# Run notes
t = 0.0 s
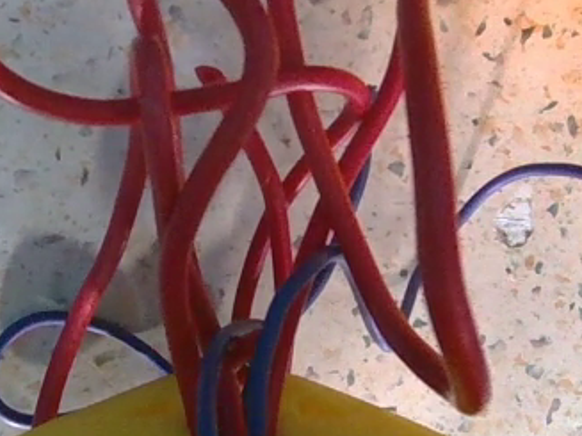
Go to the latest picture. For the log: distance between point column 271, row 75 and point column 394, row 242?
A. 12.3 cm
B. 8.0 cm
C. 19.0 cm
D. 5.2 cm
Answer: D
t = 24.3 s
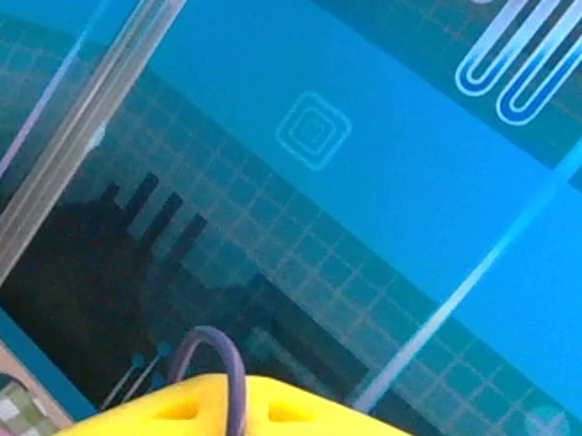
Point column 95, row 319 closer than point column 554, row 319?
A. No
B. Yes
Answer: A
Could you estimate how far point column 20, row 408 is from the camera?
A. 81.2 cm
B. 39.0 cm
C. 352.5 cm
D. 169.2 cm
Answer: A
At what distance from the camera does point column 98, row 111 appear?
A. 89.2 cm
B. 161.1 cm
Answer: A
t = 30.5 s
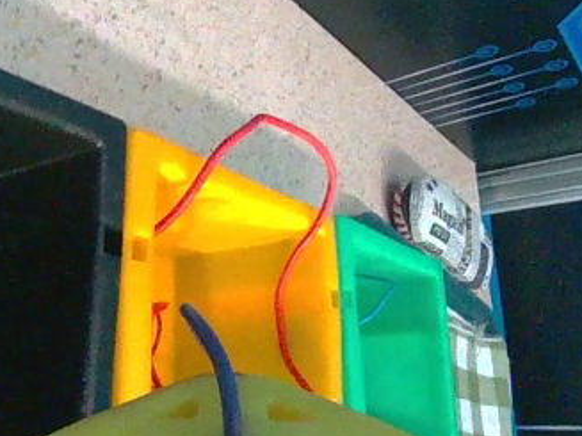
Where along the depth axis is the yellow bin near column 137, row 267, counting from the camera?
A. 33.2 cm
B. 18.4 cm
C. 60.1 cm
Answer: B
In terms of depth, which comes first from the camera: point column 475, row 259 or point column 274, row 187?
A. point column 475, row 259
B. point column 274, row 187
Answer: B
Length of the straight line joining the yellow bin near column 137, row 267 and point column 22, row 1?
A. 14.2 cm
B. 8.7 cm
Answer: A
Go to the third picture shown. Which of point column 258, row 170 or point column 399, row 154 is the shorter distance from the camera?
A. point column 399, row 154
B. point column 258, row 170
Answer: B
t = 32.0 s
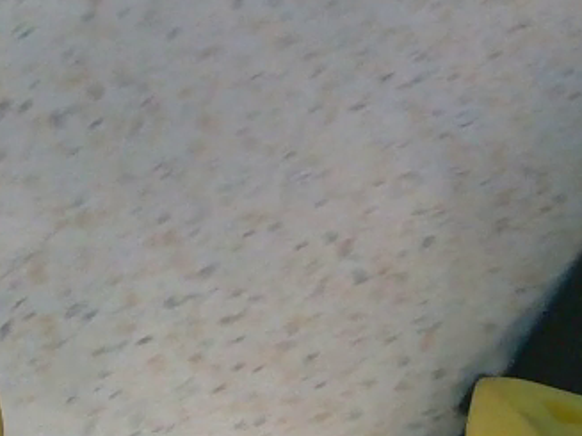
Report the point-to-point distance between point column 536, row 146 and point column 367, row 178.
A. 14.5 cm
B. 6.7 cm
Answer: B
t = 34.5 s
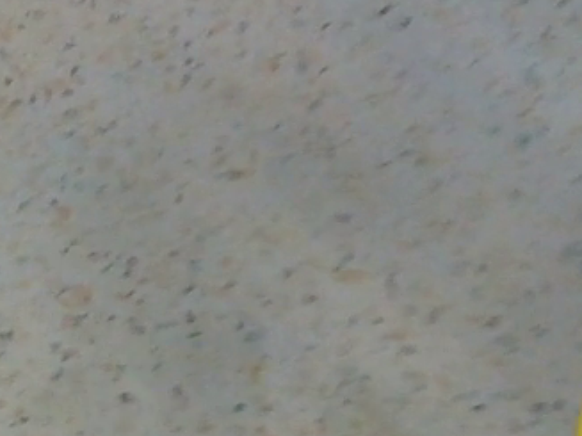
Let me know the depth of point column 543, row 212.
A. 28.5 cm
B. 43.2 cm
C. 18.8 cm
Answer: C
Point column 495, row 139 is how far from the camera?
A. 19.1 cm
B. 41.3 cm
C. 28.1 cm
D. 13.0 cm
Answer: A
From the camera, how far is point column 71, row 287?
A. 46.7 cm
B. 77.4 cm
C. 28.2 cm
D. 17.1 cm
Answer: D
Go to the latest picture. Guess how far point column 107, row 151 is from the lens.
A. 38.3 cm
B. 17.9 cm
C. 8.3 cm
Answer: B
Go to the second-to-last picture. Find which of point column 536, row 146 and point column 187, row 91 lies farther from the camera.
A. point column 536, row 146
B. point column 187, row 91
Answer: A
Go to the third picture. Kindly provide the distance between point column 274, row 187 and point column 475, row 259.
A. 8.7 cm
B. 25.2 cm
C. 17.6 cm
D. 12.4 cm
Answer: B
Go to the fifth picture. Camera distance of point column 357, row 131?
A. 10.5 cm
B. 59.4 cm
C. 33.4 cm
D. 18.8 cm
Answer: D
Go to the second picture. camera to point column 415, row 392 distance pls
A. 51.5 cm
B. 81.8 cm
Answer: B
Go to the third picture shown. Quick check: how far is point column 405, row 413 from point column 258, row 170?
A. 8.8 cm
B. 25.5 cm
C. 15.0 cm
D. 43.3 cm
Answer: C
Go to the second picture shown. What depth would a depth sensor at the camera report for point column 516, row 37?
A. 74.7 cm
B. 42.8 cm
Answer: A
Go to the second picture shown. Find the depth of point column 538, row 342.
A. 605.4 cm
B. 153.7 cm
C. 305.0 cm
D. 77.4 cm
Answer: D
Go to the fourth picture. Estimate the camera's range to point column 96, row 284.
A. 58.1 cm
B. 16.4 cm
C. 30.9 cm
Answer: B
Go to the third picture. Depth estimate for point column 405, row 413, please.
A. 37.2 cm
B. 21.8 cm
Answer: A
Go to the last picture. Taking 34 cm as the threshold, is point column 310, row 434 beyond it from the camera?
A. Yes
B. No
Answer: B
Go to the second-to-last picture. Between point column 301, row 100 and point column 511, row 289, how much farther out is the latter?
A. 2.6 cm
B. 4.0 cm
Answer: B
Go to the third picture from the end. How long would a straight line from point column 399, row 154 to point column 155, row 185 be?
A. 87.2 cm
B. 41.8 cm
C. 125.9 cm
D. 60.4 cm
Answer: B
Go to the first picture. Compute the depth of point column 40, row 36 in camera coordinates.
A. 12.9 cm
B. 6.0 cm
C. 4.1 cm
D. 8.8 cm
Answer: D
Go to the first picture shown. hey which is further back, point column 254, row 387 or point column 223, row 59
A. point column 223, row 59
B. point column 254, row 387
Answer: A
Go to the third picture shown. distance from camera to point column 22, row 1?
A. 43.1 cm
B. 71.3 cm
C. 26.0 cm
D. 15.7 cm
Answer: C
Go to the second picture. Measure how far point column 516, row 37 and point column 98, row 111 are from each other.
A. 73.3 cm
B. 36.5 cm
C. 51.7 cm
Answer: C
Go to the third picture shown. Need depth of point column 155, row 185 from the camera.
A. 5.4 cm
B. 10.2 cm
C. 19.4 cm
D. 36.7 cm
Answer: C
